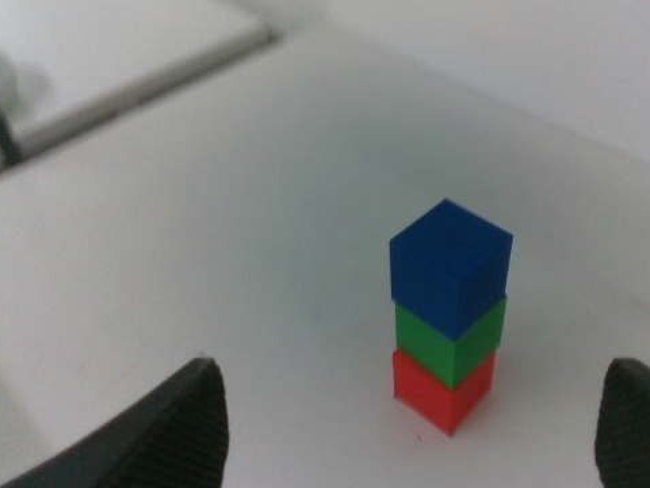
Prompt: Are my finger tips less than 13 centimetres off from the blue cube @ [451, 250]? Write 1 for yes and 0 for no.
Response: 0

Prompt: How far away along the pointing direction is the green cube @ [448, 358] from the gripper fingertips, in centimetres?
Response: Approximately 21.9 centimetres.

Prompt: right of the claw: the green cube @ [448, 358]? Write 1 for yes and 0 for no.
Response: 1

